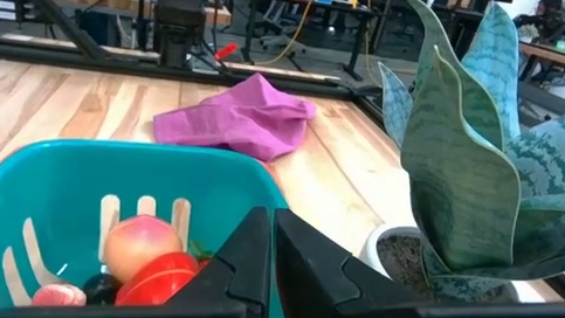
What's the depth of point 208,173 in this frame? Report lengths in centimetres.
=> 29.0
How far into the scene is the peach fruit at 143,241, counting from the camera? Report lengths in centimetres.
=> 24.2
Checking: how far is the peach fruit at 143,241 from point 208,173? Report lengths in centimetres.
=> 7.3
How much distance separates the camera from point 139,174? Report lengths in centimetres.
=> 27.6
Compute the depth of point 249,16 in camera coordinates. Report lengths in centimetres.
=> 405.0
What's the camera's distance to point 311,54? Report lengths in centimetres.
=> 439.9
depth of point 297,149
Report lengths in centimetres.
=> 53.9
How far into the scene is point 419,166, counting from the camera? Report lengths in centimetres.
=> 18.6
